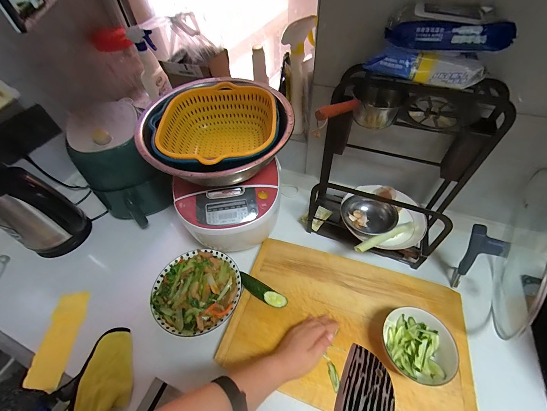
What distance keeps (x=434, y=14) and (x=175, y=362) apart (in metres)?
0.775

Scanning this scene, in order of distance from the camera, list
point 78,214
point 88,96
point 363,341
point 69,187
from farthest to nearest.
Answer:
1. point 88,96
2. point 69,187
3. point 78,214
4. point 363,341

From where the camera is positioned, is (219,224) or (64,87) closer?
(219,224)

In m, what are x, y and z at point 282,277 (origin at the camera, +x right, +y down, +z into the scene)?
(0.022, 0.178, 0.604)

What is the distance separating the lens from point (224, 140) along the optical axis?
0.597 meters

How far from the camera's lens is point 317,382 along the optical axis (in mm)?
464

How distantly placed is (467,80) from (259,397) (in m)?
0.595

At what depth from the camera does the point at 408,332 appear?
488 millimetres

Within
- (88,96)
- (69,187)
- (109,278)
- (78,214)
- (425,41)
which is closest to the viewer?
(425,41)

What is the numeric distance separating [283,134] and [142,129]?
11.43 inches

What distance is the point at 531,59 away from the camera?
56.4cm

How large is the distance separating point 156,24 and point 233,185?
55.7 cm

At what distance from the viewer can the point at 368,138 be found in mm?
768

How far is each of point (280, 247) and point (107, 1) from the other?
36.18 inches

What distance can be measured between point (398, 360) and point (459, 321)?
0.186m

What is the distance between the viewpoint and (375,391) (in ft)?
1.439

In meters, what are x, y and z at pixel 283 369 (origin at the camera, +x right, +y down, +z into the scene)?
(0.016, 0.279, 0.418)

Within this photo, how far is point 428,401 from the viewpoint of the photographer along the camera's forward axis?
43.9 cm

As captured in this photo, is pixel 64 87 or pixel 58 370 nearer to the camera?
pixel 58 370

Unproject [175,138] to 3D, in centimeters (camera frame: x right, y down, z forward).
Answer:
(-21.2, -14.5, 53.4)

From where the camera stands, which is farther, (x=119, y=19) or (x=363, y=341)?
(x=119, y=19)

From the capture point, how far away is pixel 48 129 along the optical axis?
0.800m

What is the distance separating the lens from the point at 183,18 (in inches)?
25.42
